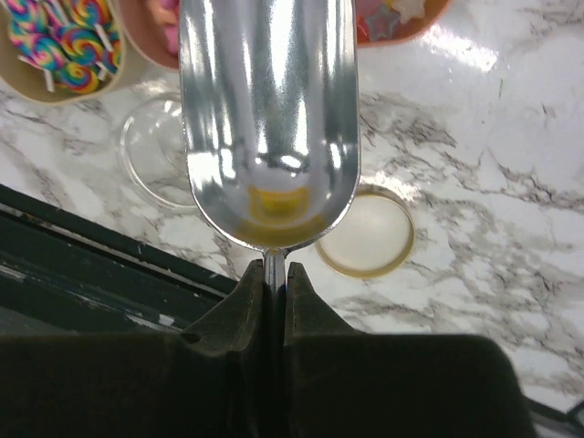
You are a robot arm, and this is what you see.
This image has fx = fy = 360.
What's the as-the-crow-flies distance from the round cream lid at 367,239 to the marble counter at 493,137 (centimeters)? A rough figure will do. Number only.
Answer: 13
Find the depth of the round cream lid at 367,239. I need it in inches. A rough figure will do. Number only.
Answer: 13
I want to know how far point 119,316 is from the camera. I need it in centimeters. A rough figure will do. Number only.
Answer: 39
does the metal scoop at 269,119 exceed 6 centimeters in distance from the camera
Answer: Yep
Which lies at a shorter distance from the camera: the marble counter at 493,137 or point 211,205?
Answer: point 211,205
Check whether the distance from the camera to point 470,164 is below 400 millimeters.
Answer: Yep
